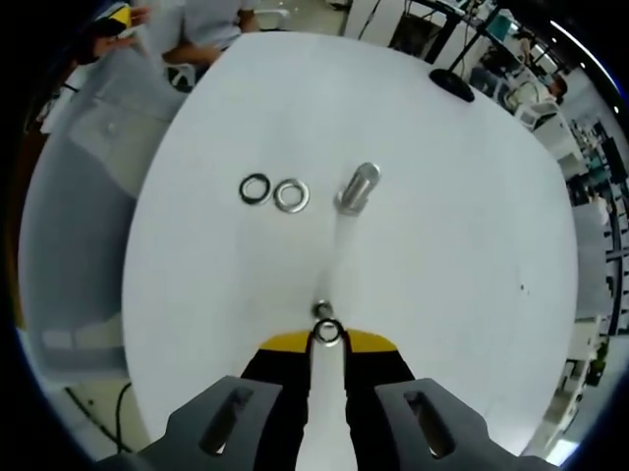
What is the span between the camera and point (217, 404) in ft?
0.14

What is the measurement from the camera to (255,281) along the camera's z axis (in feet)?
0.61

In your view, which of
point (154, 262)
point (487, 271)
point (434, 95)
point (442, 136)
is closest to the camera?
point (154, 262)

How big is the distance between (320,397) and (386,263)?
0.517 ft

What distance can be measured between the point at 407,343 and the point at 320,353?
92 mm

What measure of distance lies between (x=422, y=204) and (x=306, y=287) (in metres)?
0.16

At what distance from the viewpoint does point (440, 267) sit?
20.7 centimetres

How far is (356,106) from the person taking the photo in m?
0.24

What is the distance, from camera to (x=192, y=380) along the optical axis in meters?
0.16

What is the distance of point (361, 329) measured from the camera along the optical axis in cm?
18.7

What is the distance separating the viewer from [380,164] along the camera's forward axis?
22.2 cm

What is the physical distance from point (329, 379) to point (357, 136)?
0.27 m

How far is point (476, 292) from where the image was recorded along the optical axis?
207 millimetres

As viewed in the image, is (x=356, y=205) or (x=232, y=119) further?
(x=232, y=119)

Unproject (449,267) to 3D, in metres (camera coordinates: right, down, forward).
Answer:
(0.149, 0.032, 0.208)

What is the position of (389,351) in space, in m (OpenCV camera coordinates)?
(0.031, 0.051, 0.081)

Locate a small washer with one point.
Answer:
[328,331]

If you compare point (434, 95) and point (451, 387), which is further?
point (434, 95)
